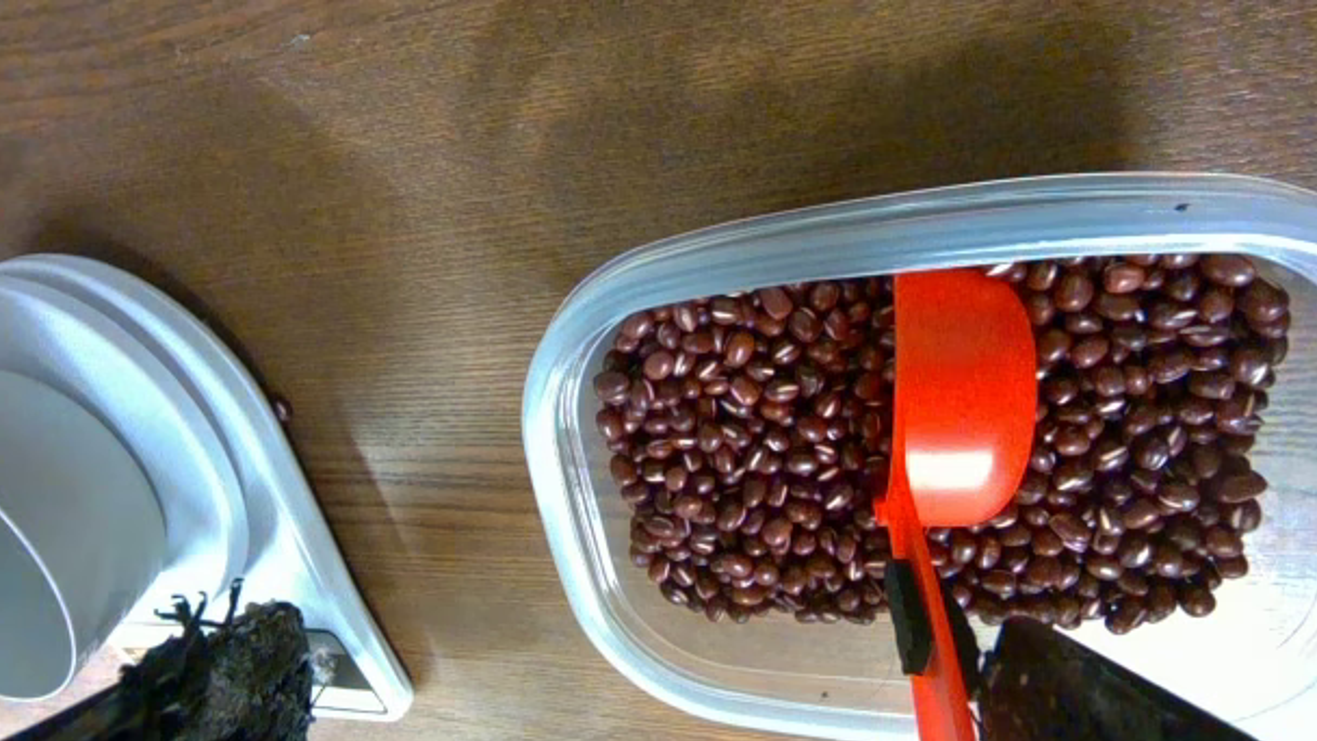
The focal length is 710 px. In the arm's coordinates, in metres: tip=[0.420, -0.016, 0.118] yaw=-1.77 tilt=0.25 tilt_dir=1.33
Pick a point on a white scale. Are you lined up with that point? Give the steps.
White scale: at (79, 326)
Where the gripper would land: (740, 411)
Offset right in the picture ≈ -0.219 m
Offset up in the picture ≈ -0.003 m
Picture right, in the arm's axes = (cos(yaw), sin(yaw)) = (cos(-1.77), sin(-1.77)) = (-0.198, -0.980)
Picture up, in the arm's axes = (-sin(yaw), cos(yaw)) = (0.980, -0.198)
Move = offset right · picture right + offset up · picture up = -0.219 · (-0.198, -0.980) + (-0.003) · (0.980, -0.198) = (0.040, 0.215) m
Goal = tip + move = (0.420, -0.016) + (0.040, 0.215) = (0.460, 0.199) m
Length of the move = √(0.040² + 0.215²) = 0.219 m
Lined up (within 0.02 m)? 0.219 ≥ 0.02, so no
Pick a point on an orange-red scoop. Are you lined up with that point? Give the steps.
Orange-red scoop: at (962, 336)
Where the gripper would land: (740, 411)
Offset right in the picture ≈ 0.042 m
Offset up in the picture ≈ 0.026 m
Picture right, in the arm's axes = (cos(yaw), sin(yaw)) = (cos(-1.77), sin(-1.77)) = (-0.198, -0.980)
Picture up, in the arm's axes = (-sin(yaw), cos(yaw)) = (0.980, -0.198)
Move = offset right · picture right + offset up · picture up = 0.042 · (-0.198, -0.980) + 0.026 · (0.980, -0.198) = (0.017, -0.046) m
Goal = tip + move = (0.420, -0.016) + (0.017, -0.046) = (0.437, -0.062) m
Length of the move = √(0.017² + (-0.046)²) = 0.049 m
Lined up (within 0.02 m)? 0.049 ≥ 0.02, so no
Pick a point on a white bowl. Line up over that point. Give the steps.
White bowl: at (68, 531)
Where the gripper would land: (740, 411)
Offset right in the picture ≈ -0.201 m
Offset up in the picture ≈ -0.057 m
Picture right, in the arm's axes = (cos(yaw), sin(yaw)) = (cos(-1.77), sin(-1.77)) = (-0.198, -0.980)
Picture up, in the arm's axes = (-sin(yaw), cos(yaw)) = (0.980, -0.198)
Move = offset right · picture right + offset up · picture up = -0.201 · (-0.198, -0.980) + (-0.057) · (0.980, -0.198) = (-0.016, 0.208) m
Goal = tip + move = (0.420, -0.016) + (-0.016, 0.208) = (0.404, 0.192) m
Length of the move = √((-0.016)² + 0.208²) = 0.209 m
Already lined up (within 0.02 m)? 0.209 ≥ 0.02, so no
